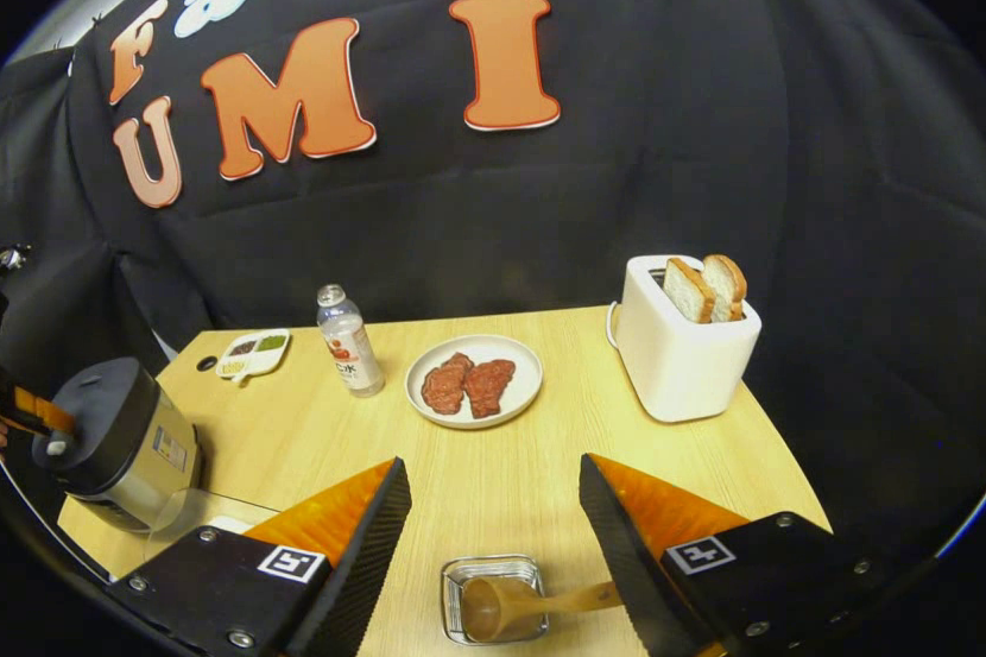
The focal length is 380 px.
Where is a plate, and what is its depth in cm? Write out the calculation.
Location: (485, 348)
Edge pixels: (405, 381), (541, 381)
Apparent size = 541 - 405 = 136 px
Actual size ~ 19.9 cm
Depth = focal length * actual size / apparent size = 380 * 19.9 / 136 = 55.6 cm
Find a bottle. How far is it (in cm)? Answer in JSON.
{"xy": [336, 321], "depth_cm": 49.0}
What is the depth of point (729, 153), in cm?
56.9
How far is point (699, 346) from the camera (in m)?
0.343
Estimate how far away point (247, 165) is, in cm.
62.0
